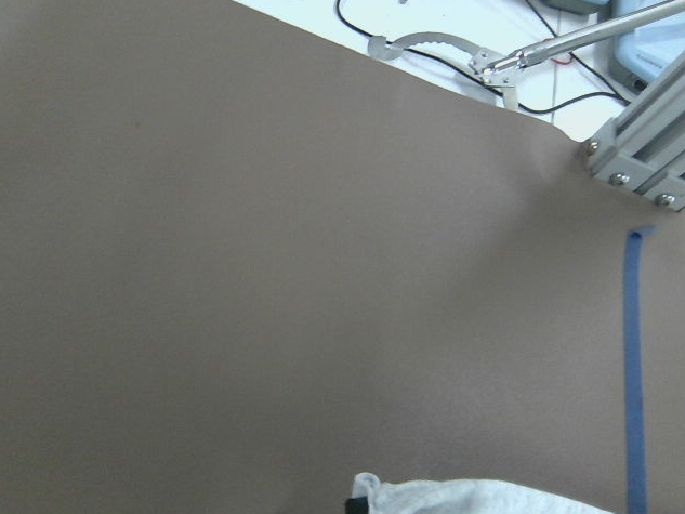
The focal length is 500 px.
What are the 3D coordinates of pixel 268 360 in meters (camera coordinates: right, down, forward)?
(-0.030, 0.043, 0.208)

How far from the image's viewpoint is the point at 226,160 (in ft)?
0.827

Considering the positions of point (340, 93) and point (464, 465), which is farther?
point (340, 93)

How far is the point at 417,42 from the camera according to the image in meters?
0.487

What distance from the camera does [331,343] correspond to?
21.9cm

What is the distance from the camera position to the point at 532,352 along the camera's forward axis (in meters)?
0.243

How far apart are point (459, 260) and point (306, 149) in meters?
0.099

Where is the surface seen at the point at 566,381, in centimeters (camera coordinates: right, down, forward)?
(10.7, 5.9, 23.9)

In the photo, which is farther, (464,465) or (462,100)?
(462,100)

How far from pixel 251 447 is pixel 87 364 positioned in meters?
0.070

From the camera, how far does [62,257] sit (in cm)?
20.7

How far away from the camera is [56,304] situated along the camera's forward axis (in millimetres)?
197

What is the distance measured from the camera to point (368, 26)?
19.96 inches

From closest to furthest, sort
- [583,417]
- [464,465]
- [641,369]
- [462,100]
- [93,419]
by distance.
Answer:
[93,419] → [464,465] → [583,417] → [641,369] → [462,100]

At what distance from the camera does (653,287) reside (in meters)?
0.284

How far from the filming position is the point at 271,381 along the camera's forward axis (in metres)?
0.204

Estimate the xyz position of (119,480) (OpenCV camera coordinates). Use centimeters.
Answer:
(-7.7, 7.8, 17.4)

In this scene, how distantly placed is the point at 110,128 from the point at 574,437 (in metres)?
0.261

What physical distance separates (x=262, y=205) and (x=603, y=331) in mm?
186

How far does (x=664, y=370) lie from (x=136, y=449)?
0.252m

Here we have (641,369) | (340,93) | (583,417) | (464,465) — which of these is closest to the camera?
(464,465)

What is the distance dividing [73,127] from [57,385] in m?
0.125
